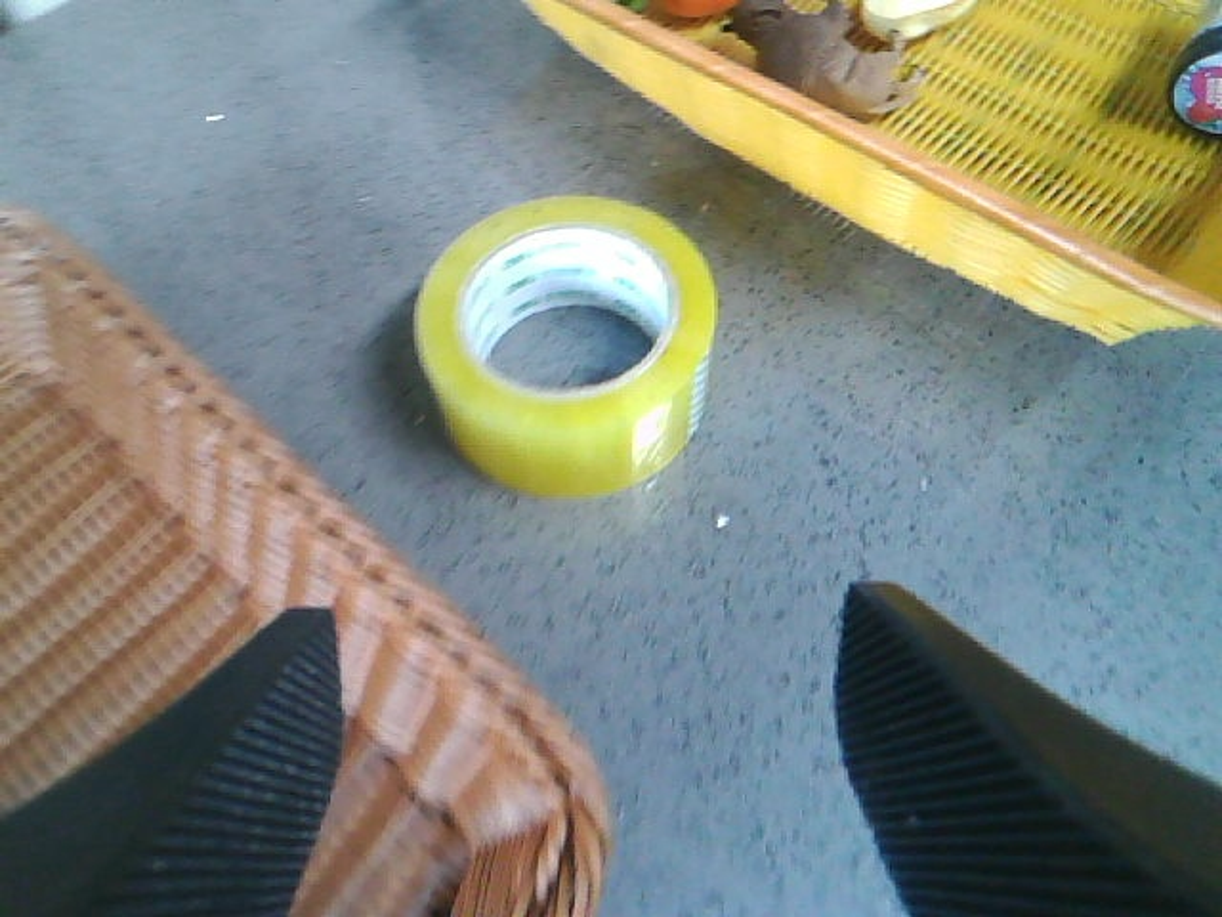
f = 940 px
(1) Looking at the tape at column 554, row 253, how wide is it? Measure in centimeters. Reply in plain English.
Solution: It's about 9.9 centimetres across.
(2) What's the 3D distance the small can at column 1198, row 65 to the brown toy animal at column 804, row 48? Measure in centimeters. Reply in plain English.
Solution: The distance is about 15.4 centimetres.
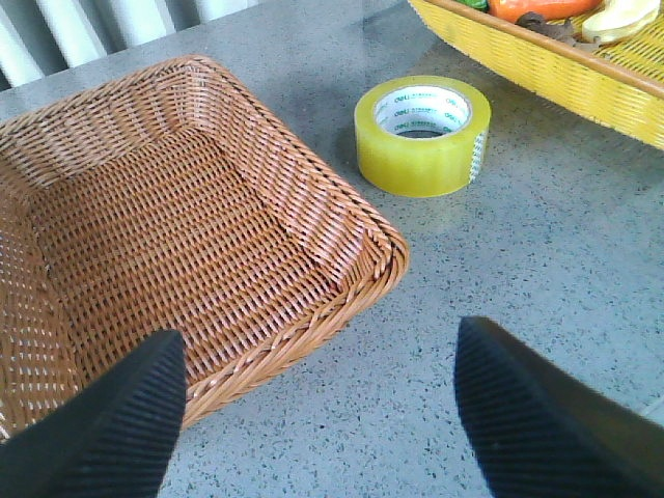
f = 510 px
(3) What's the 3D distance the yellow basket at column 612, row 87 to the tape at column 443, row 108? Measure in centimeters. Reply in plain English.
Solution: The distance is about 12.6 centimetres.
